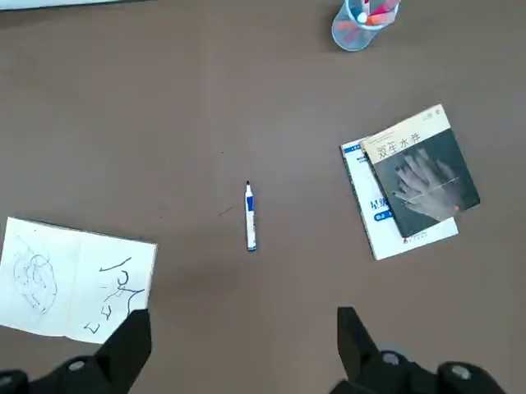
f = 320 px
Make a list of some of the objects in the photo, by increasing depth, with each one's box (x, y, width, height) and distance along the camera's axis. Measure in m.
1. blue and white marker: [350, 7, 18, 17], 0.526 m
2. blue plastic pen cup: [332, 0, 67, 52], 0.570 m
3. book with hand cover: [362, 104, 118, 133], 0.605 m
4. open notebook: [0, 218, 157, 125], 0.615 m
5. blue and white marker: [245, 181, 11, 71], 0.617 m
6. white book: [341, 139, 117, 121], 0.628 m

